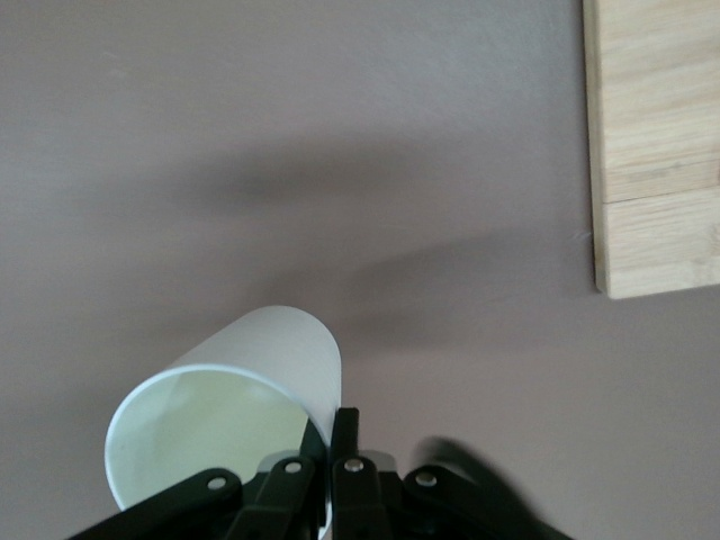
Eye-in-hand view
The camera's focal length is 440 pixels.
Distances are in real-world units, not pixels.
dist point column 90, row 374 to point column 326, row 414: 9.1 inches
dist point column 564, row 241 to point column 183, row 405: 8.2 inches
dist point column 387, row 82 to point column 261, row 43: 2.6 inches
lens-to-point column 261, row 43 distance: 8.7 inches
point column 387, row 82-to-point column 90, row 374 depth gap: 2.7 inches
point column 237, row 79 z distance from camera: 8.9 inches
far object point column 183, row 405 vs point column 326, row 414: Point column 183, row 405
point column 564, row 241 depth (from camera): 9.6 inches
